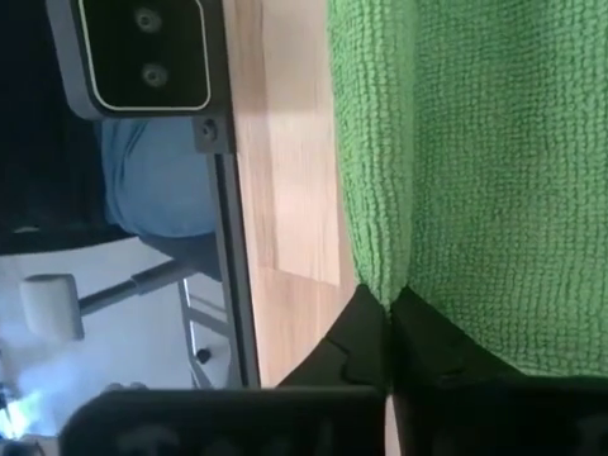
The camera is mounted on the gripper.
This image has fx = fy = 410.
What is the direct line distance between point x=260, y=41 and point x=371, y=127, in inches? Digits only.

3.1

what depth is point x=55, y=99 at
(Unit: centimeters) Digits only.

58.7

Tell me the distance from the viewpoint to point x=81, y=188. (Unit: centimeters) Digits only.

63.7

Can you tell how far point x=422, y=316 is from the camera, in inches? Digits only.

3.3

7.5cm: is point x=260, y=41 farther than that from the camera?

Yes

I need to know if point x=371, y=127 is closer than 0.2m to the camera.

Yes

